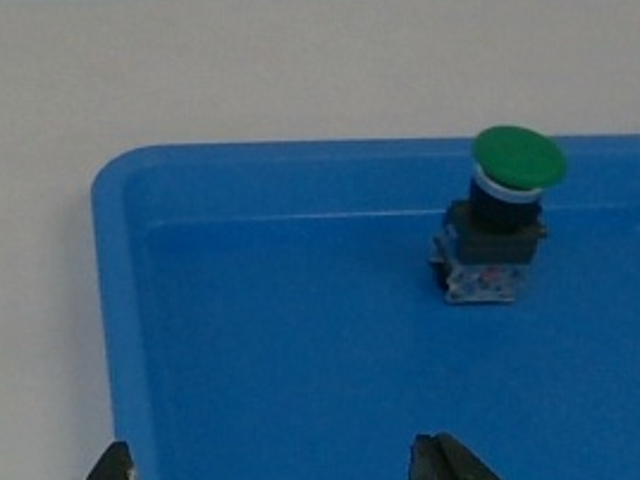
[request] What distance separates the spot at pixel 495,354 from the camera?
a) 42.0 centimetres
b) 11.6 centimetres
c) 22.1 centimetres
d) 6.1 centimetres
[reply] a) 42.0 centimetres
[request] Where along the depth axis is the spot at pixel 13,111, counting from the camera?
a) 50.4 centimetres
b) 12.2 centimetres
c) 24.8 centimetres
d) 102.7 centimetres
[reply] a) 50.4 centimetres
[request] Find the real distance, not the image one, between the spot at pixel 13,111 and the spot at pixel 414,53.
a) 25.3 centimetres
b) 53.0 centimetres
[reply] a) 25.3 centimetres
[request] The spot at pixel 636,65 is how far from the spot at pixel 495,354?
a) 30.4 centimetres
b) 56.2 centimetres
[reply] a) 30.4 centimetres
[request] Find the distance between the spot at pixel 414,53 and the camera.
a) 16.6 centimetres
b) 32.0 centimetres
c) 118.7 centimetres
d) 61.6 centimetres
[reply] d) 61.6 centimetres
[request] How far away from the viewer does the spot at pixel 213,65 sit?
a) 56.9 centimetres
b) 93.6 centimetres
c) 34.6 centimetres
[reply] a) 56.9 centimetres
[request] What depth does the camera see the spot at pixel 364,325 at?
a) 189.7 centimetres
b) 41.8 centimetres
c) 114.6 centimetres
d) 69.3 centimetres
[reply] b) 41.8 centimetres
